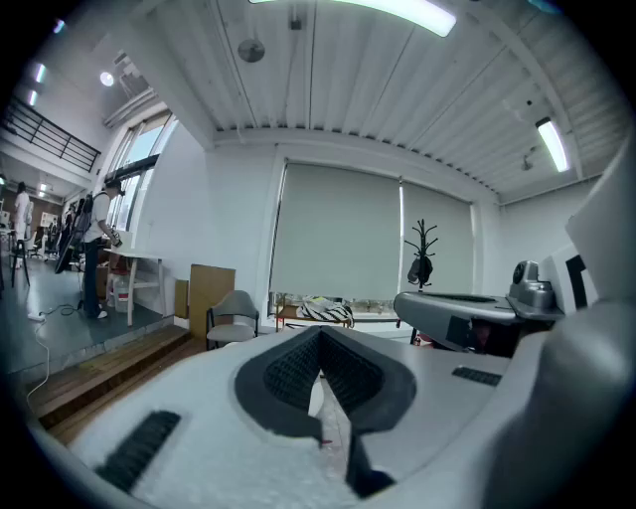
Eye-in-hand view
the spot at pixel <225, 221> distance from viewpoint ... 163.3 cm
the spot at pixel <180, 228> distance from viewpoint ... 158.6 cm
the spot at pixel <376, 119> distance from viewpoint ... 138.5 cm
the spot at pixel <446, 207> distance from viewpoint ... 199.6 cm
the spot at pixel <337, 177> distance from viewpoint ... 192.1 cm
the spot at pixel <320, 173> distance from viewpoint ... 191.4 cm
